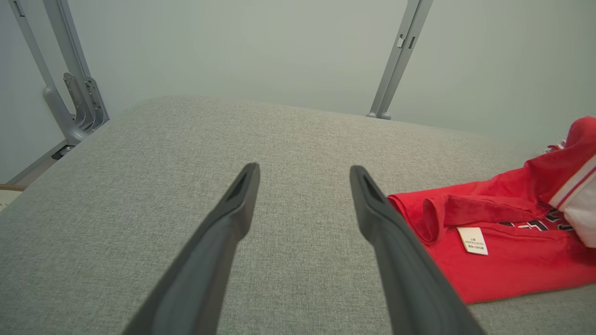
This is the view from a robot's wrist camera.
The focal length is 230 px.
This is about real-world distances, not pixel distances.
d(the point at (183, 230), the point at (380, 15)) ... 69.4 centimetres.
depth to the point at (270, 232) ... 21.9 centimetres.
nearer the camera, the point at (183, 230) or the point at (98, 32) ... The point at (183, 230).
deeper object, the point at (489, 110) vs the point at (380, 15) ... The point at (489, 110).
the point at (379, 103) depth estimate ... 77.3 centimetres.
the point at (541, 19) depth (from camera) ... 59.5 centimetres.
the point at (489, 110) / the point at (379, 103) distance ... 39.2 centimetres.
